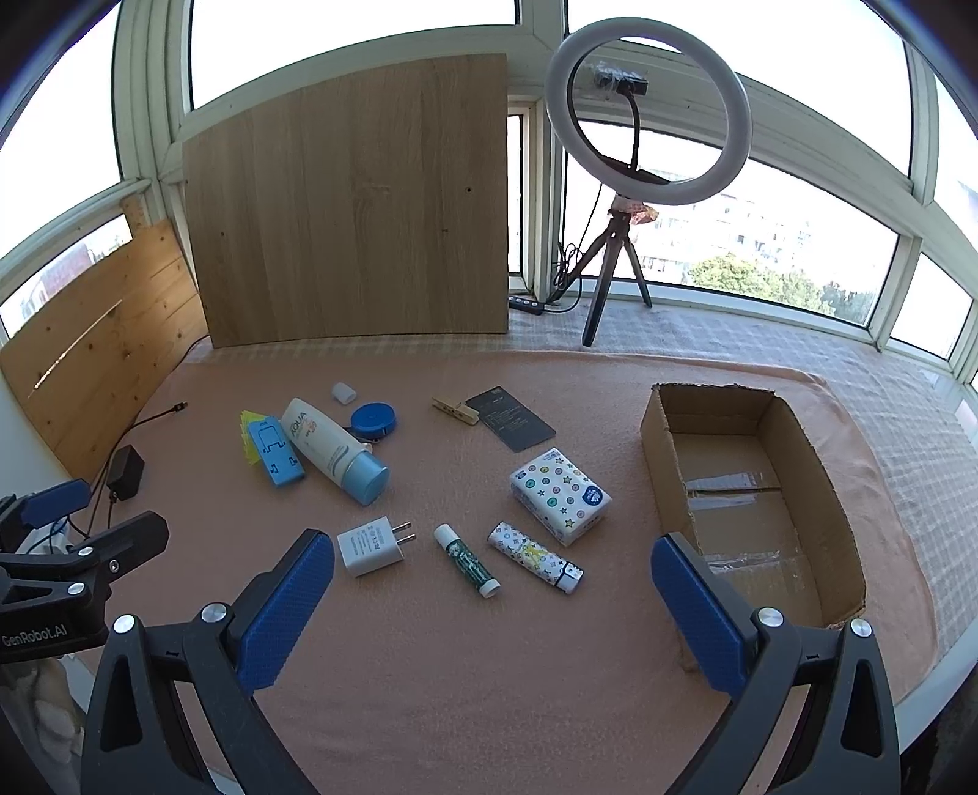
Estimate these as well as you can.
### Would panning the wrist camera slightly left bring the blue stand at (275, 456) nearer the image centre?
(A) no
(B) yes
(B)

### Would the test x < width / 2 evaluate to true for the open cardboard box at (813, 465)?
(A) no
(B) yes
(A)

